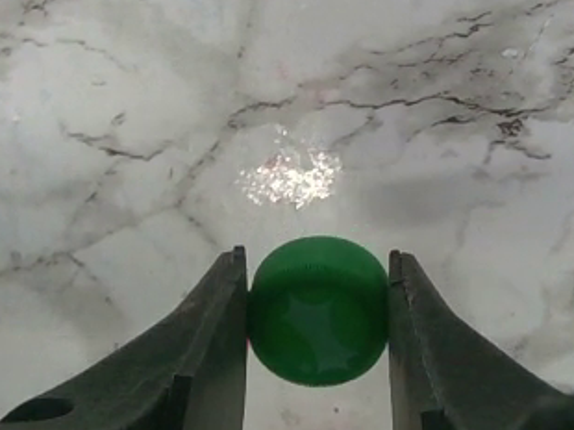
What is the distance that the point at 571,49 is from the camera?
0.530 feet

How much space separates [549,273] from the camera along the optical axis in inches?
7.21

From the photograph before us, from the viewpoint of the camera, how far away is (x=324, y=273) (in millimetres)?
143

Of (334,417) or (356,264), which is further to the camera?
(334,417)

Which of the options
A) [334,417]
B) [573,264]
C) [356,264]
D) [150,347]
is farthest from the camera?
[334,417]

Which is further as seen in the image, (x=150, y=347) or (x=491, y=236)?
(x=491, y=236)

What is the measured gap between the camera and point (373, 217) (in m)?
0.19

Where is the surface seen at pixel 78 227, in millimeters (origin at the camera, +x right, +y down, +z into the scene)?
(-61, 3, 220)

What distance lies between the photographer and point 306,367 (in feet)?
0.48

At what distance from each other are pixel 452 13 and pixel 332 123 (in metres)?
0.04

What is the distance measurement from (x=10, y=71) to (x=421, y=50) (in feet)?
0.38

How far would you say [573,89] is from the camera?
0.17 meters

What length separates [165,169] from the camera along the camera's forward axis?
20.4 centimetres

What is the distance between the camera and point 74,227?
0.22m

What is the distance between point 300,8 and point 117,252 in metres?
0.09

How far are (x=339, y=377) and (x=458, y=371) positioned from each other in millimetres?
65

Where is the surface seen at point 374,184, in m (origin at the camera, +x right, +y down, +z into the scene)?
(0.023, -0.008, 0.188)

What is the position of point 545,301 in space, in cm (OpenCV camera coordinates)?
(6.8, 2.3, 18.6)

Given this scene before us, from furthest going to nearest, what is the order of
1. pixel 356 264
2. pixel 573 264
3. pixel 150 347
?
pixel 573 264, pixel 356 264, pixel 150 347

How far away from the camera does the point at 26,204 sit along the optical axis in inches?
8.75

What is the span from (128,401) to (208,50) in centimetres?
12.4

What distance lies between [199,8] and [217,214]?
5.6cm

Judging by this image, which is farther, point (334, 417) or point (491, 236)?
point (334, 417)
